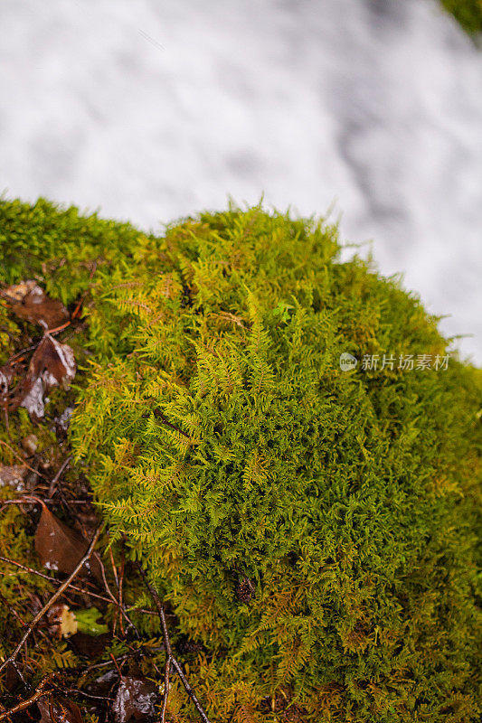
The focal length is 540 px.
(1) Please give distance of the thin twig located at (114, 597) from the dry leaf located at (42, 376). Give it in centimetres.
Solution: They're about 12.4 cm apart.
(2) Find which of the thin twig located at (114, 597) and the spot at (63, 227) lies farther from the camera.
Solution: Looks like the spot at (63, 227).
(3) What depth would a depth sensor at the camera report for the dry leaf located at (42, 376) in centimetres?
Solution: It's about 29.9 cm away.
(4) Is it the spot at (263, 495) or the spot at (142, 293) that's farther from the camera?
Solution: The spot at (142, 293) is further.
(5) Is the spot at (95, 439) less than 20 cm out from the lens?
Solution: No.
